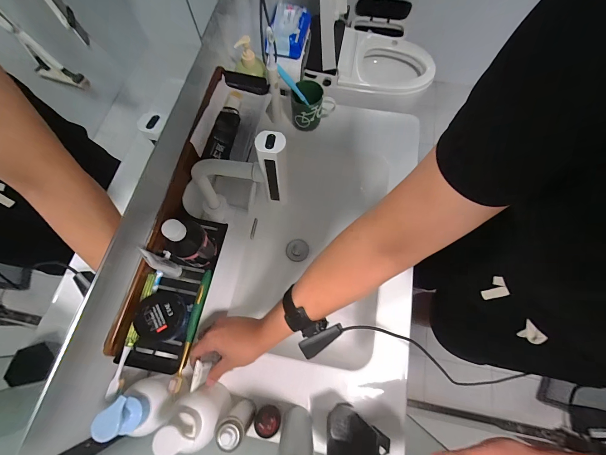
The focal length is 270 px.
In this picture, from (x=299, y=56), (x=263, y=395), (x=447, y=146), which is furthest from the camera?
(x=299, y=56)

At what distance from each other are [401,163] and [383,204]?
447 millimetres

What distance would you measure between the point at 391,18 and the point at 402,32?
0.389ft

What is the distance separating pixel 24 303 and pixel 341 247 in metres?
1.748

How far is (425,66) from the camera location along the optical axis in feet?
4.741

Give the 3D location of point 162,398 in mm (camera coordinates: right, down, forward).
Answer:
(-222, 271, 426)

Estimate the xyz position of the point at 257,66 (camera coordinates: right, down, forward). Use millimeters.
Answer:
(-103, -364, 610)

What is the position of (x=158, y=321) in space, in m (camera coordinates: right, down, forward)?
(-0.215, 0.140, 0.401)

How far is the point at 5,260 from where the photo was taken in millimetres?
688

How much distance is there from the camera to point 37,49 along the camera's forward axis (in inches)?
46.78

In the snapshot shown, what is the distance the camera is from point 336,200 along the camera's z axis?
2.446ft

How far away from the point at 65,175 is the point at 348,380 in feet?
1.931

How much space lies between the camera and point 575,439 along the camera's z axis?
1144 millimetres

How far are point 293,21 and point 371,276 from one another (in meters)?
0.925

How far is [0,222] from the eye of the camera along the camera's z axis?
56.1cm

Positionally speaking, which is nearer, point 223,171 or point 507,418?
point 223,171

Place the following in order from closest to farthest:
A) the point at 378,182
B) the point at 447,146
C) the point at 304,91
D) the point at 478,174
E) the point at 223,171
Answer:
the point at 447,146
the point at 478,174
the point at 223,171
the point at 304,91
the point at 378,182

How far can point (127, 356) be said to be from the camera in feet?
1.371

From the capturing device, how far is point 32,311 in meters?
1.336

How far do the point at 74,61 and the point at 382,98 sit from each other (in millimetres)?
1761

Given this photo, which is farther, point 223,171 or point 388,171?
point 388,171

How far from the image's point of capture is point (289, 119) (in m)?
0.762

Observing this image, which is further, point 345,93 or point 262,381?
point 345,93
